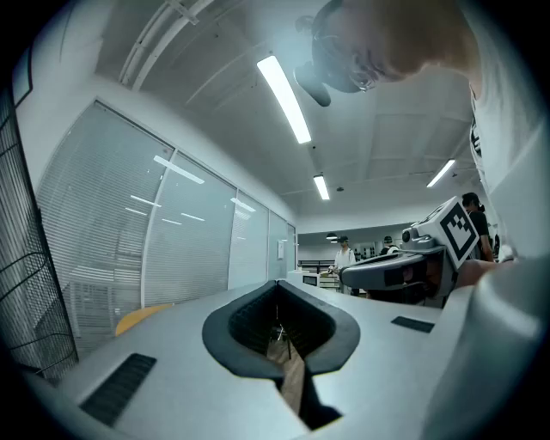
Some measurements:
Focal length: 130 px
<question>Does the spot at x=253, y=234 sit beyond the 6 m mark from the camera? Format: JSON</question>
<answer>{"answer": false}</answer>
<question>Could you figure out which of the spot at x=246, y=271 and the spot at x=191, y=146 is farther away? Format: JSON</question>
<answer>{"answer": "spot at x=246, y=271"}</answer>
<question>Depth estimate for the spot at x=164, y=230, please. [meters] No need to be exact. Format: JSON</question>
<answer>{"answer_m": 1.1}</answer>
<question>Quick one: the spot at x=215, y=131 nearer the lens than the spot at x=337, y=176? Format: JSON</question>
<answer>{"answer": true}</answer>
<question>How much distance lies between the spot at x=191, y=146 and the spot at x=246, y=271, point to point in meters? No need to be exact. Format: JSON</question>
<answer>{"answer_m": 2.2}</answer>
<question>Distance, the spot at x=164, y=230 to the spot at x=337, y=176 in meters? No need to be exact. Format: JSON</question>
<answer>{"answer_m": 3.7}</answer>
